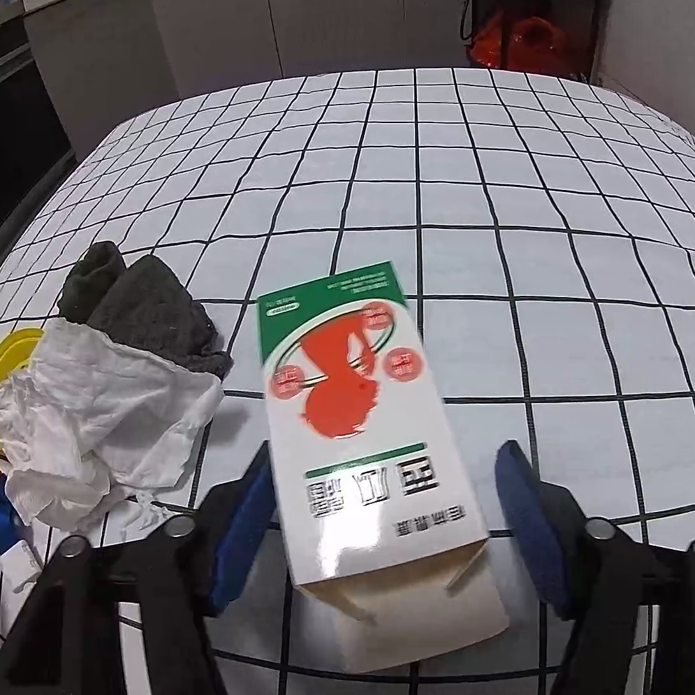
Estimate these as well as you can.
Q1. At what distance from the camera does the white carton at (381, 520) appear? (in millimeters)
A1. ~91 mm

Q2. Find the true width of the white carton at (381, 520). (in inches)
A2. ~1.9 in

